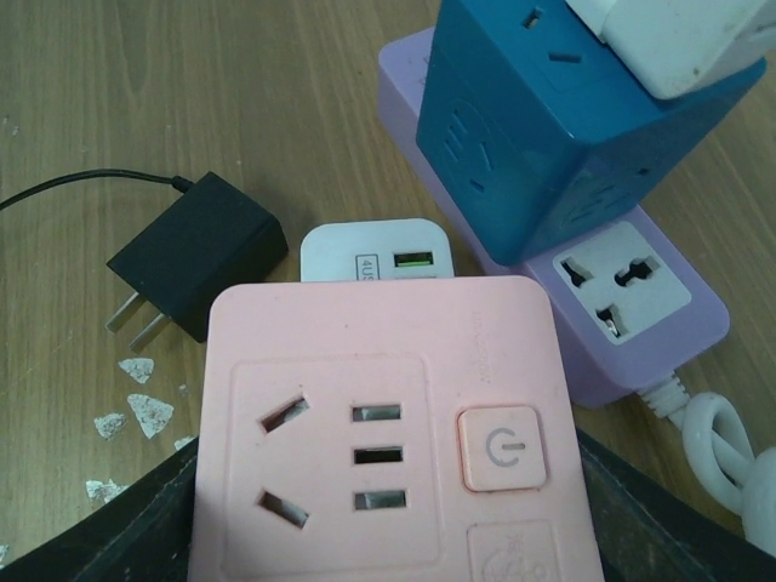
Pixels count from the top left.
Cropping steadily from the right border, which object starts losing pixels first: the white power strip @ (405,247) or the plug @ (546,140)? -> The plug.
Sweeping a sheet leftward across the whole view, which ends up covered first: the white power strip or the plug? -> The plug.
